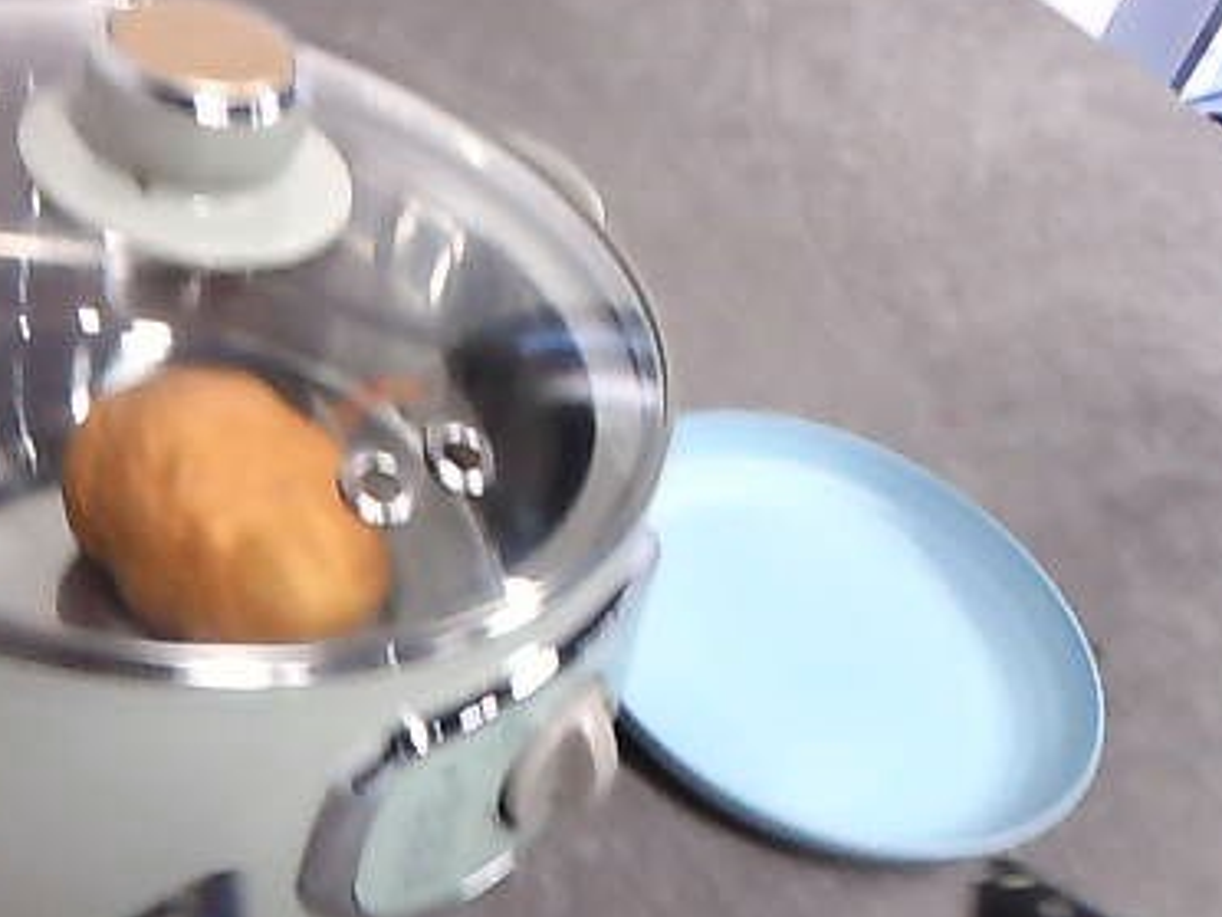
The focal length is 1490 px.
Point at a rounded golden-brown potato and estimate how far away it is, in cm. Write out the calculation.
Pixel: (198, 481)
Opposite edges: (111, 570), (338, 460)
Size in pixels = √((338 − 111)² + (570 − 460)²) = 252 px
Actual size ≈ 6.3 cm
Distance from the camera = focal length × actual size / size in pixels = 1490 × 6.3 / 252 = 37.2 cm
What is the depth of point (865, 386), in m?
0.661
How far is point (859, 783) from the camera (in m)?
0.489
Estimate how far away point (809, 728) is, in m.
0.501
